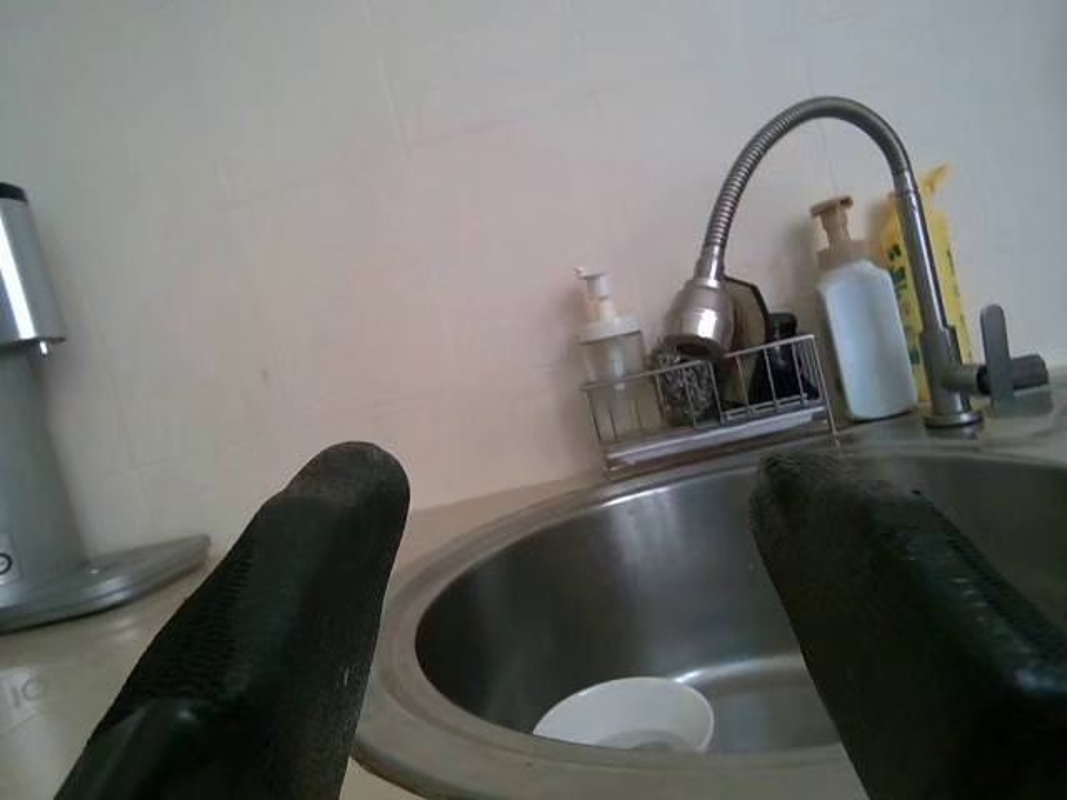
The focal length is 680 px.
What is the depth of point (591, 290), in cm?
60.9
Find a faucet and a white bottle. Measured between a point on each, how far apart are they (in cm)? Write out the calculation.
Faucet: pixel (702, 309), depth ≈ 41.2 cm
White bottle: pixel (857, 300), depth ≈ 55.7 cm
Difference in the image plane ≈ 16.6 cm
Depth difference = 55.7 − 41.2 = 14.5 cm
Total distance = √(difference in the image plane² + depth difference²) = √(16.6² + 14.5²) = 22.0 cm
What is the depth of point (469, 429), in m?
0.68
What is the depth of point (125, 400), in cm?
71.4
